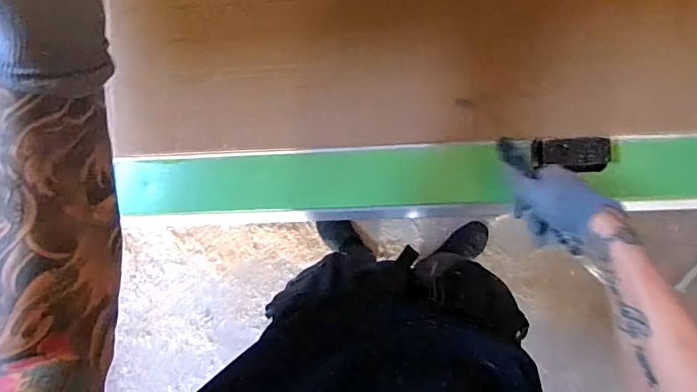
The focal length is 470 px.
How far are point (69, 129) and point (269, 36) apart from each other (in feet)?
1.58

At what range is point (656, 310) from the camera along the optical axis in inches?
17.10

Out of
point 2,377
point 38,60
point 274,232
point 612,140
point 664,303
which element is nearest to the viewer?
point 38,60

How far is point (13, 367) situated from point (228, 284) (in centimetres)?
134.7

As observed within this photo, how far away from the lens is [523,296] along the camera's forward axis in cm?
154.6

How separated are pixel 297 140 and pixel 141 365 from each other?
124.3 cm

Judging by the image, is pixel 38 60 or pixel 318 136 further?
pixel 318 136

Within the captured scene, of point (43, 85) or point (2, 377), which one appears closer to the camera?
point (43, 85)

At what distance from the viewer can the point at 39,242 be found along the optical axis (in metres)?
0.31

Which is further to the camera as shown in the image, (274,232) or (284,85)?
(274,232)

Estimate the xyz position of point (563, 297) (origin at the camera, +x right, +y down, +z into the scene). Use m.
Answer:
(0.667, 0.313, 1.460)

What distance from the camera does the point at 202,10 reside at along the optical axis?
2.314ft

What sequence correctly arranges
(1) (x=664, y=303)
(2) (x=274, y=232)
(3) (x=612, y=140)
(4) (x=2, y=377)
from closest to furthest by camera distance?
(4) (x=2, y=377), (1) (x=664, y=303), (3) (x=612, y=140), (2) (x=274, y=232)

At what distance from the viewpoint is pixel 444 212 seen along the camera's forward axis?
155.1 cm

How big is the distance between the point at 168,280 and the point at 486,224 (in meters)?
1.08

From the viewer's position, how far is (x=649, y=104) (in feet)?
2.29

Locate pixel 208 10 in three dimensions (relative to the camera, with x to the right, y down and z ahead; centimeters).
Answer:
(-21.0, -28.0, 70.7)

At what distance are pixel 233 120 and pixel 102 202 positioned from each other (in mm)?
442

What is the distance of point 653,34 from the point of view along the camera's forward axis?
0.67m

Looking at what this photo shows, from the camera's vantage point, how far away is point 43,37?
0.862ft

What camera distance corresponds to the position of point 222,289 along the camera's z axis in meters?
1.64

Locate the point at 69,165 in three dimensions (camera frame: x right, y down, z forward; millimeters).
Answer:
(-176, -20, 303)

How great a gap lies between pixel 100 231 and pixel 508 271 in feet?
4.64
